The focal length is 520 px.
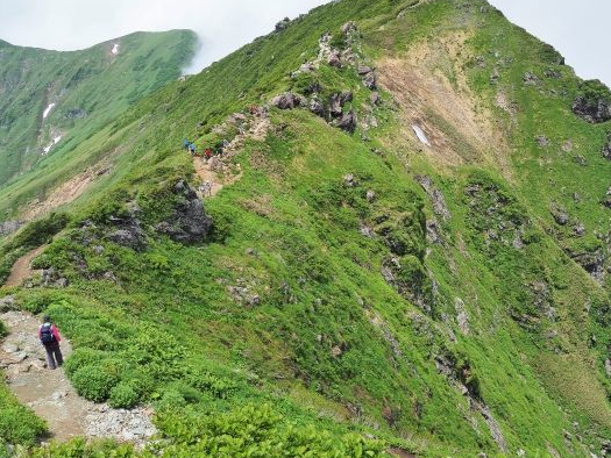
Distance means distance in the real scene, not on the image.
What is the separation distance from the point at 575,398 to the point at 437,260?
1106 inches

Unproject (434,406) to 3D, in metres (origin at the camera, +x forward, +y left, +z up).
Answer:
(41.28, -10.14, -13.89)

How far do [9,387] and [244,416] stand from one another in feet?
33.0

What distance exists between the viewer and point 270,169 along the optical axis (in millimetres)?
53120

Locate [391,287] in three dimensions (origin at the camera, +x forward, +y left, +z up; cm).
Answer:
(5170, -852, -578)

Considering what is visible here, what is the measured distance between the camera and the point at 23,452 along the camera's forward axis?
12619mm

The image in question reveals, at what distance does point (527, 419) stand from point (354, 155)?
1367 inches

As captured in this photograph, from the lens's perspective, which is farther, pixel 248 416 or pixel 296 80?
pixel 296 80

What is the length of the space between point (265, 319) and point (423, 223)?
35454 millimetres

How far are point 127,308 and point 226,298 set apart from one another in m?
7.29

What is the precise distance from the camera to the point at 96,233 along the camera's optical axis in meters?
31.6

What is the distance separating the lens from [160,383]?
20956mm

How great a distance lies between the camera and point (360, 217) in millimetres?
56420

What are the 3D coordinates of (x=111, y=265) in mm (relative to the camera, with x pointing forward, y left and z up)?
(30196, 11110, -2080)

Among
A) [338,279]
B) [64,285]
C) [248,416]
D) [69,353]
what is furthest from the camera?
[338,279]

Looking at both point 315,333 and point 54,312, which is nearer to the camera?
point 54,312

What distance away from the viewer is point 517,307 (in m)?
79.2

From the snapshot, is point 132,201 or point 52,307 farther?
point 132,201

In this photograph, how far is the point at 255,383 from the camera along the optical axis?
2519 cm

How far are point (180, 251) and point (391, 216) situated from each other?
1133 inches

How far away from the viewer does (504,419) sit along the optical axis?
172 ft

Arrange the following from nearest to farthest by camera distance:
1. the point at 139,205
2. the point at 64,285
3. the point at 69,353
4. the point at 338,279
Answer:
the point at 69,353 → the point at 64,285 → the point at 139,205 → the point at 338,279

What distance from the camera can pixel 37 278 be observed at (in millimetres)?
27196
